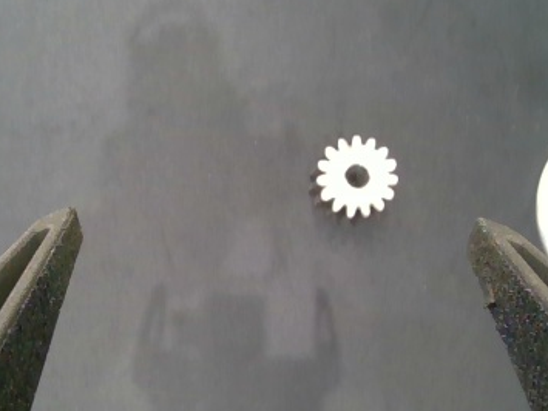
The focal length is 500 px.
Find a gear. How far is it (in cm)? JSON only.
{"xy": [358, 178], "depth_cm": 32.5}
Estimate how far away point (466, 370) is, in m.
0.33
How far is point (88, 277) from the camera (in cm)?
33.2
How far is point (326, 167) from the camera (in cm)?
30.9
